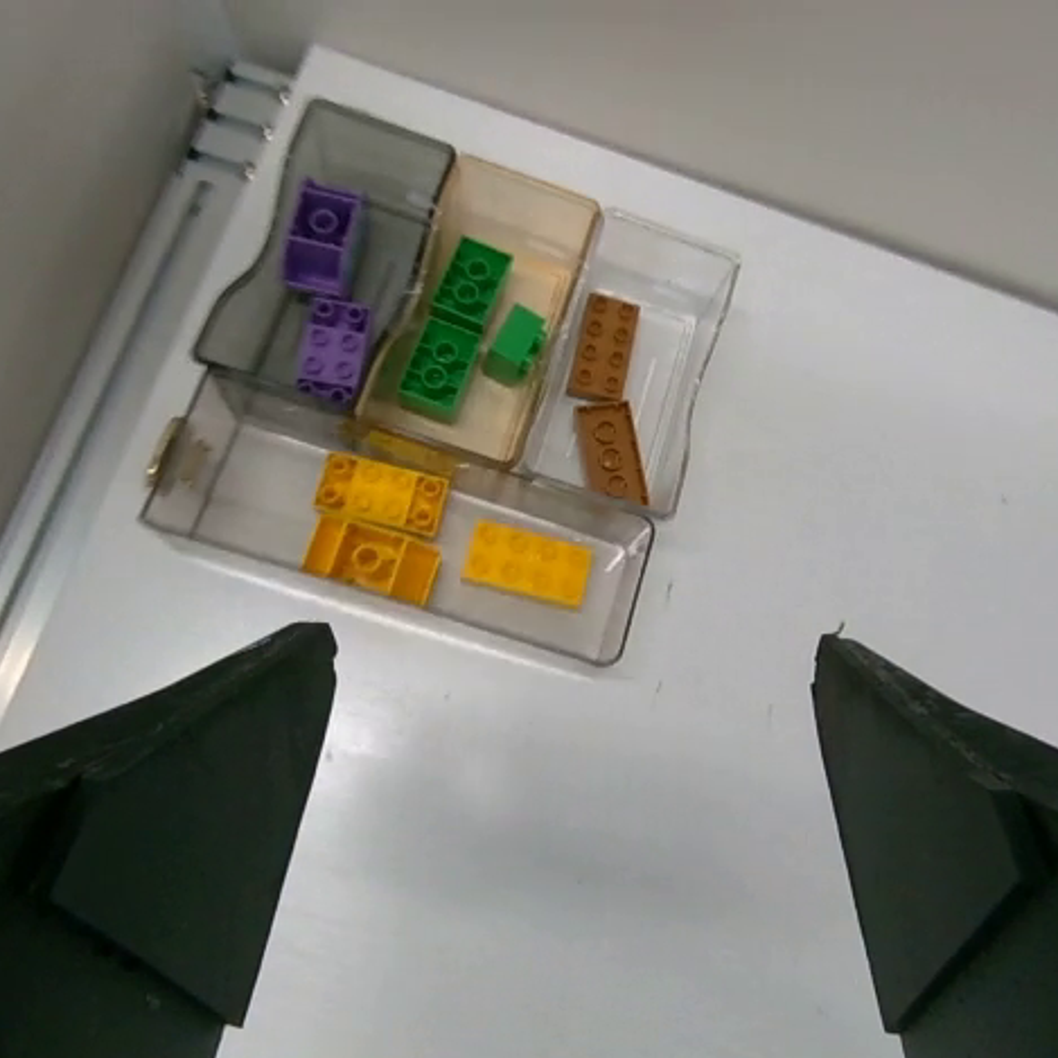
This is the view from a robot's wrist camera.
1. To keep a tool well away from the brown lego at pixel (607,328), on which side of the green brick at pixel (441,362) should it wait, right or left in the image?
left
2. Is a rightward sweep from the image centre the one that risks meeting the purple brick at pixel (325,231)?
no
3. Pushing the purple brick at pixel (325,231) away from the brown lego at pixel (607,328): right or left, camera view?
left
